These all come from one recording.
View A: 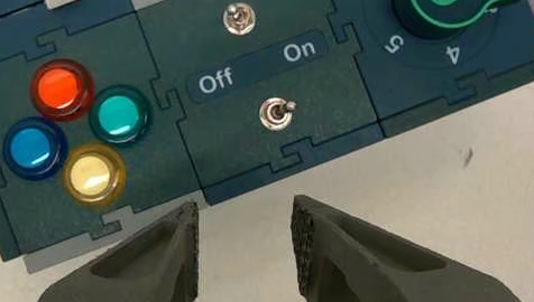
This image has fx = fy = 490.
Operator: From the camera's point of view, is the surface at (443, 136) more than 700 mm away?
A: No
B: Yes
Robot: A
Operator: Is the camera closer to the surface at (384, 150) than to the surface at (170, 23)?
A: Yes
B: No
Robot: B
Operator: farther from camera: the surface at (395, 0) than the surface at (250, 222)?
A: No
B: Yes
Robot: A
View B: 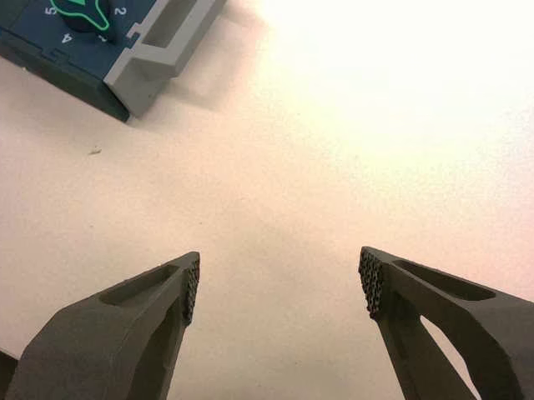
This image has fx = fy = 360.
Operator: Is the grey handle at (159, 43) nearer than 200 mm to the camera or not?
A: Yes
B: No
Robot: B
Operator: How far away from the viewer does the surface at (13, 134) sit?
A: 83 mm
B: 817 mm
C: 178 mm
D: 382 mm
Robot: D
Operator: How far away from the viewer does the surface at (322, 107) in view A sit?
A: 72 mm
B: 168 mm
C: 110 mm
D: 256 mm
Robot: D
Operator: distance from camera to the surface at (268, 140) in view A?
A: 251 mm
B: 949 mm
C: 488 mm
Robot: A
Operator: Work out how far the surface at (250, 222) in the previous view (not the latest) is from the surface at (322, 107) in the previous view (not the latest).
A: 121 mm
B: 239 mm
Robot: A
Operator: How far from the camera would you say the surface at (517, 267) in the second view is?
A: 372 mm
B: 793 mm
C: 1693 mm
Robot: A
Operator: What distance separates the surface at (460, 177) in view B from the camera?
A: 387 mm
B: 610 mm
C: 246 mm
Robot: A
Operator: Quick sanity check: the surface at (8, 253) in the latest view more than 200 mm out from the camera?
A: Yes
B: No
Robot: A
